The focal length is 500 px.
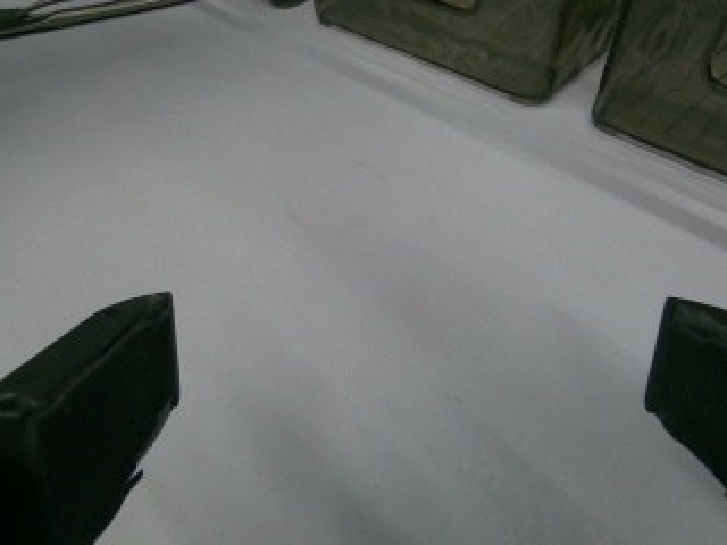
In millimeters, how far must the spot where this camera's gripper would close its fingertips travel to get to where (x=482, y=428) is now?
45

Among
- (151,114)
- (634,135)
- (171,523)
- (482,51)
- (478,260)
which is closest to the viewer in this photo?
(171,523)

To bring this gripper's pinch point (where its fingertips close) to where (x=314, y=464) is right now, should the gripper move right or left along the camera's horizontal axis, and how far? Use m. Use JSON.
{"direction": "left", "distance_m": 0.021}

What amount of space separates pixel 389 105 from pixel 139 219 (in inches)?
4.65

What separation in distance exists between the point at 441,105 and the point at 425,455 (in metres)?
0.15

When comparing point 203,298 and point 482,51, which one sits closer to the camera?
point 203,298

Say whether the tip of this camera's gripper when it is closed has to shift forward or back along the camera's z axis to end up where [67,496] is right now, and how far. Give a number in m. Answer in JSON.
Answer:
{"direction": "back", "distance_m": 0.056}

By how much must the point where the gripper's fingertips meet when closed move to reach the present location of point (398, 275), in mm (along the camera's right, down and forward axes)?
(3, -5, 51)

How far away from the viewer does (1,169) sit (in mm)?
225

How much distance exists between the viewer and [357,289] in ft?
0.53

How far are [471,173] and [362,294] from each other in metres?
0.07

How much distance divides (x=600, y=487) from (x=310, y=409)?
75 mm

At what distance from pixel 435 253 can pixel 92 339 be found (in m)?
0.12

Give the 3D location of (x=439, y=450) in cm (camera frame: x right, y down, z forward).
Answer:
(2.0, 4.6, 12.7)

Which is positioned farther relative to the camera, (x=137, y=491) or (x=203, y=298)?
(x=203, y=298)

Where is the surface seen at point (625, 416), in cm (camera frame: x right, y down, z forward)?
(6.8, 3.7, 12.7)

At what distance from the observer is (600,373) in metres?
0.14

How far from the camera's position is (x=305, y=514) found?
0.396 ft

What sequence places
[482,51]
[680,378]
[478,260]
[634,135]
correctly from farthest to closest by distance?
[482,51], [634,135], [478,260], [680,378]

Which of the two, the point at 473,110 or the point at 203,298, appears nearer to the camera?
the point at 203,298

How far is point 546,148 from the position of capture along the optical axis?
0.20 meters

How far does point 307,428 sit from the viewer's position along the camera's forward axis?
5.29 inches

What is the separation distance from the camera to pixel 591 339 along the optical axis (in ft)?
0.47

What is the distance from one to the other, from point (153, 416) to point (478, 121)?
7.08 inches

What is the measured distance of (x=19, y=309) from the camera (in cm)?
17.1

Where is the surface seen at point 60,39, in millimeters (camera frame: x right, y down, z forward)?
(-190, -146, 305)

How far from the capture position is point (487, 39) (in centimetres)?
20.8
